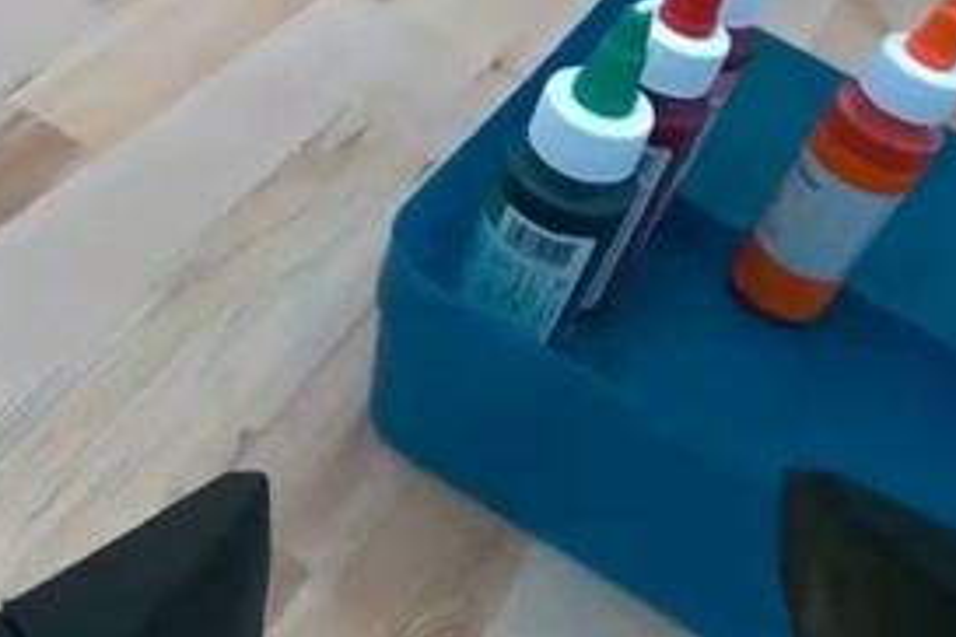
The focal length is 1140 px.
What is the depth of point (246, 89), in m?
0.396
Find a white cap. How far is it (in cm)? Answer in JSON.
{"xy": [590, 145], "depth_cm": 26.2}
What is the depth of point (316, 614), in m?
0.271
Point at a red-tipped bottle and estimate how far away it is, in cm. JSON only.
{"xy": [684, 33], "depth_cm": 29.6}
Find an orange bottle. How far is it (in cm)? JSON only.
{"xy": [880, 138], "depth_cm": 32.9}
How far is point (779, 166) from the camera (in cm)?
39.6
